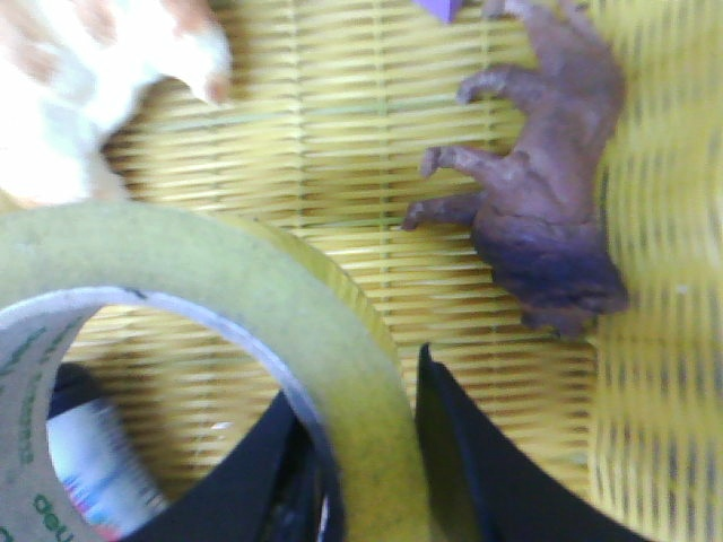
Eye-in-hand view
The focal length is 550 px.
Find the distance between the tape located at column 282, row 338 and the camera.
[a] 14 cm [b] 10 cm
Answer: b
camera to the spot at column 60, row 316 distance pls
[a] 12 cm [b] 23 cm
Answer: a
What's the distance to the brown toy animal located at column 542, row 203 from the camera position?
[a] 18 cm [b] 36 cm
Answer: a
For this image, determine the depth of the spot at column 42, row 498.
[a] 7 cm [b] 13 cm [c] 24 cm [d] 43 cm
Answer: b
